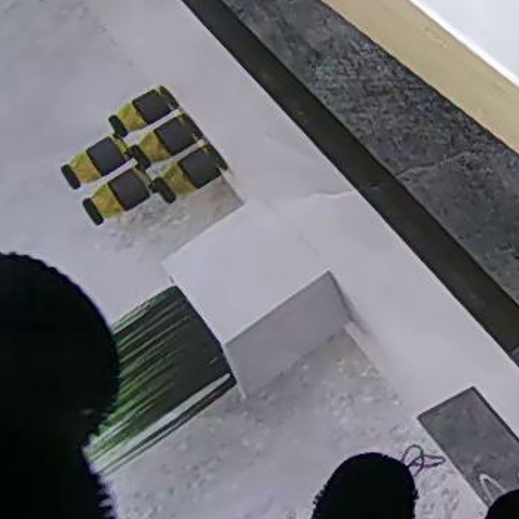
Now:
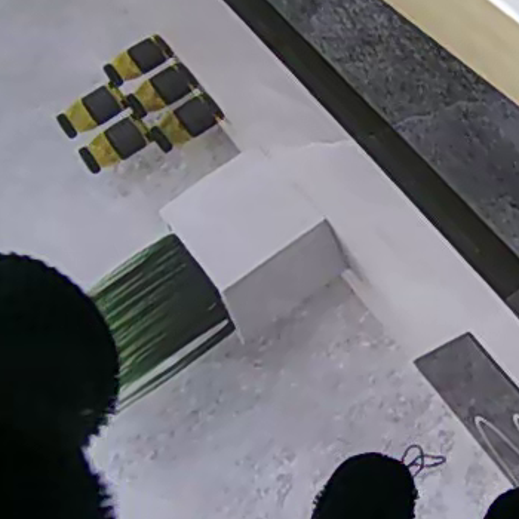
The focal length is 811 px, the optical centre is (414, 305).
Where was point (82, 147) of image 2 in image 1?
[85, 198]
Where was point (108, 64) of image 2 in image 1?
[114, 115]
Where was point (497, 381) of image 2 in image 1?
[502, 437]
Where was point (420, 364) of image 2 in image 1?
[423, 419]
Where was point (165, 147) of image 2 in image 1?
[168, 198]
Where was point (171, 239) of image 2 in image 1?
[173, 291]
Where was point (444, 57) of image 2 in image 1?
[446, 108]
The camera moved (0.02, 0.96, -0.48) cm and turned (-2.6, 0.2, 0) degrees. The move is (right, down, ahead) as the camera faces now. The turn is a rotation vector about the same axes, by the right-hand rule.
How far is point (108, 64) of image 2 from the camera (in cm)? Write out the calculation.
In image 1: (114, 115)
Lens distortion: small
Without the rotation = (114, 115) rotated by (2.6, -0.2, 0) degrees = (107, 75)
Disparity in y = 75 − 64 = 11 px
Pixels from centre = 75 − 305 = -230 px
Depth = (focal length × move down − pixels from centre × move ahead) ÷ disparity = (811 × 0.96 − (-230) × (-0.48)) ÷ 11 = (778.56 − 110.4) ÷ 11 = 668.16 ÷ 11 = 60.7 cm
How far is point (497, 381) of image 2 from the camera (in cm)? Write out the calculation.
In image 1: (502, 437)
Lens distortion: small
Without the rotation = (502, 437) rotated by (2.6, -0.2, 0) degrees = (499, 399)
Disparity in y = 399 − 381 = 18 px
Pixels from centre = 399 − 305 = 94 px
Depth = (focal length × move down − pixels from centre × move ahead) ÷ disparity = (811 × 0.96 − 94 × (-0.48)) ÷ 18 = (778.56 − (-45.12)) ÷ 18 = 823.68 ÷ 18 = 45.8 cm
